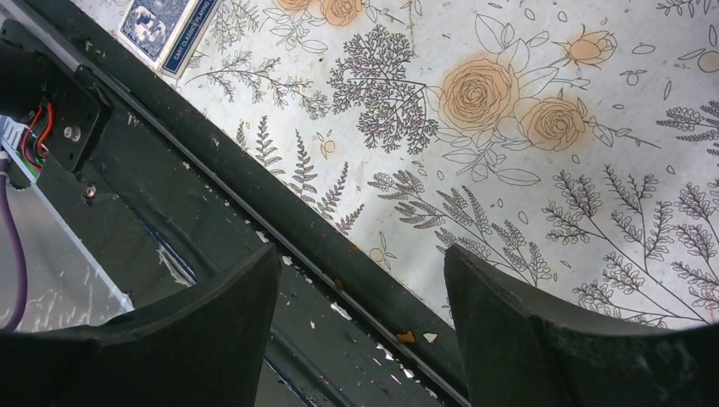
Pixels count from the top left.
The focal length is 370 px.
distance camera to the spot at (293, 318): 0.231 m
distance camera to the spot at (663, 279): 0.160 m
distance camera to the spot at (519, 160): 0.185 m
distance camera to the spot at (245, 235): 0.250 m
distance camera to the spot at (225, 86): 0.265 m
